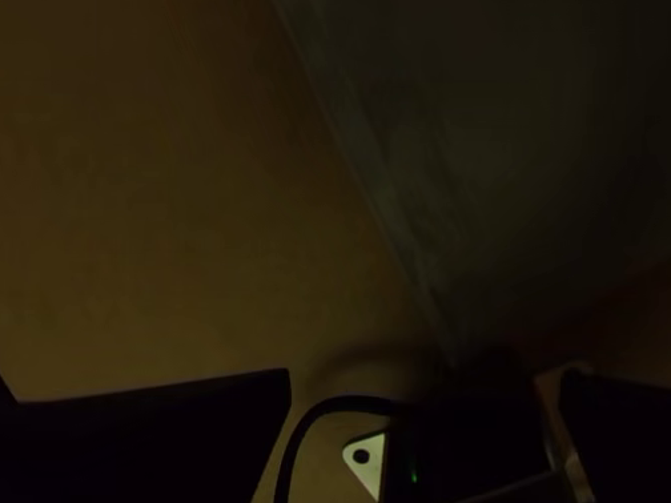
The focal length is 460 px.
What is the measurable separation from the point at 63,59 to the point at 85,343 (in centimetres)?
13.2

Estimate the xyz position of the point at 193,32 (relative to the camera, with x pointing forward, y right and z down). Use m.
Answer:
(0.151, -0.055, -0.079)

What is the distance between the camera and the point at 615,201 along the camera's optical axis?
141 millimetres

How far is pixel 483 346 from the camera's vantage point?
0.544 feet

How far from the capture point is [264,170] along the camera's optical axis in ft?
0.53

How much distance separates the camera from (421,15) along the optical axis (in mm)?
135

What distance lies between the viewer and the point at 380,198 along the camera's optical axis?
156 mm

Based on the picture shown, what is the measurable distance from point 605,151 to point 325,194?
99 millimetres

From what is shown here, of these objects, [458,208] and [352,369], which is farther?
[352,369]

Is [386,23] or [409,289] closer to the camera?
[386,23]

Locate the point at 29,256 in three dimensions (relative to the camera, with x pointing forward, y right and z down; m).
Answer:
(0.194, -0.155, 0.001)

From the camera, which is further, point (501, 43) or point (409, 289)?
point (409, 289)

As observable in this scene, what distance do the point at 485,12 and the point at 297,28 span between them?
6.3 cm

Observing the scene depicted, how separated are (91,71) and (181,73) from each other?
0.153 ft

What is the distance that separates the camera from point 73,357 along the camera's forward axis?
20.7cm

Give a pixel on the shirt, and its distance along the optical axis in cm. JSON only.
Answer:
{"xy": [559, 99], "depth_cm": 13.5}

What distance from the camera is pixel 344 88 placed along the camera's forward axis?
14.7 centimetres

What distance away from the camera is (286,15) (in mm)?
143
